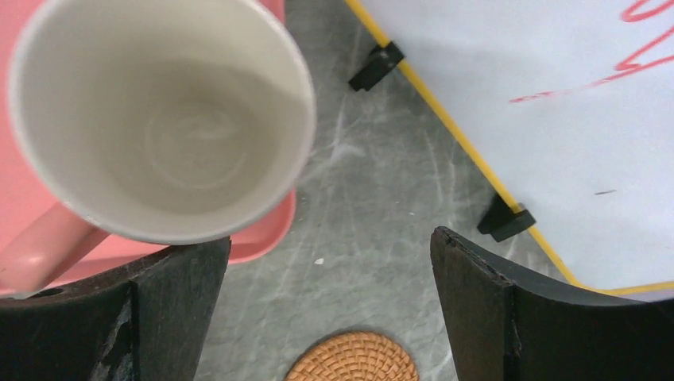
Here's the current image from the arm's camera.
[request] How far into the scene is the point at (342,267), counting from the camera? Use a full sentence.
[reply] The camera is separated from the point at (342,267) by 23.3 centimetres.
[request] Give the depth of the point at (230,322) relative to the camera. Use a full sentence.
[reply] The image puts the point at (230,322) at a depth of 20.7 centimetres.
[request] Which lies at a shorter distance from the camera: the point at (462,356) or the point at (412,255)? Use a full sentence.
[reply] Between the point at (462,356) and the point at (412,255), the one more in the foreground is the point at (462,356).
